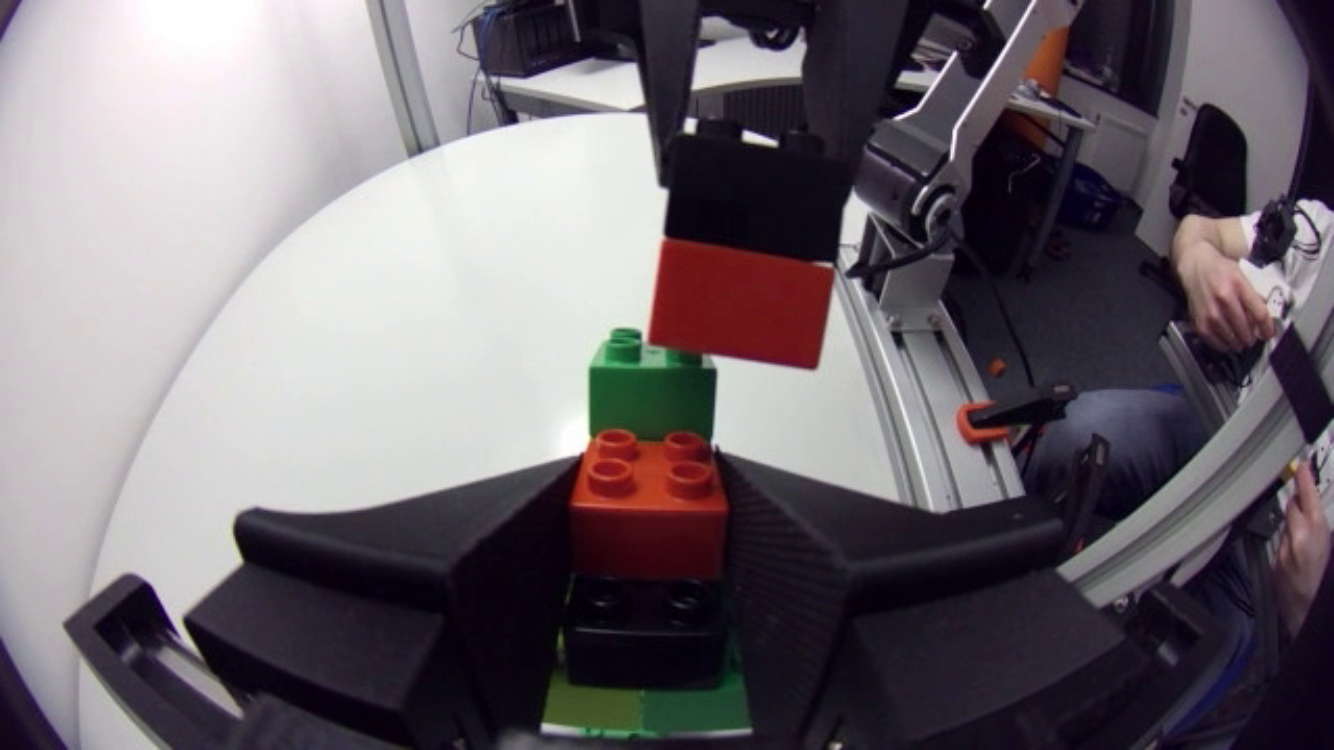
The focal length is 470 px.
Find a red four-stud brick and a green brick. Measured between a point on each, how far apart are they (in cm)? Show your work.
Red four-stud brick: pixel (649, 478), depth ≈ 9.7 cm
Green brick: pixel (651, 380), depth ≈ 11.5 cm
Offset in the image plane ≈ 1.9 cm
Depth offset = 11.5 - 9.7 = 1.8 cm
Straight-line distance = √(offset in the image plane² + depth offset²) = √(1.9² + 1.8²) = 2.6 cm
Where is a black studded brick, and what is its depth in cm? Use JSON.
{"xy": [649, 623], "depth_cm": 7.7}
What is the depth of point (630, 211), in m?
0.558
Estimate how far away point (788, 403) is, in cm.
34.6
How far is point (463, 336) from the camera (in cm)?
42.9
